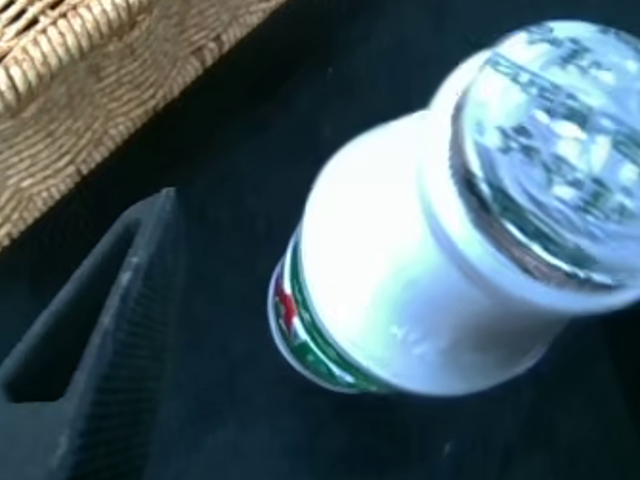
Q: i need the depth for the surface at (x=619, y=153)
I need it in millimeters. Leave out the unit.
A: 69
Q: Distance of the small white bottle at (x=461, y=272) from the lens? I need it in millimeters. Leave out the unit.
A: 79
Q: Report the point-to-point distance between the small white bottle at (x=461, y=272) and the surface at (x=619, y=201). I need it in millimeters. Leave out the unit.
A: 21
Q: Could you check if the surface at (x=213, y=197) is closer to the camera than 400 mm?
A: Yes.
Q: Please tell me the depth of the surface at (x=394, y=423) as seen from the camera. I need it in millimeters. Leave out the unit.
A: 194
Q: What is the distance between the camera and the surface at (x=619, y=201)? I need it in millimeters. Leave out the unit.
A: 69
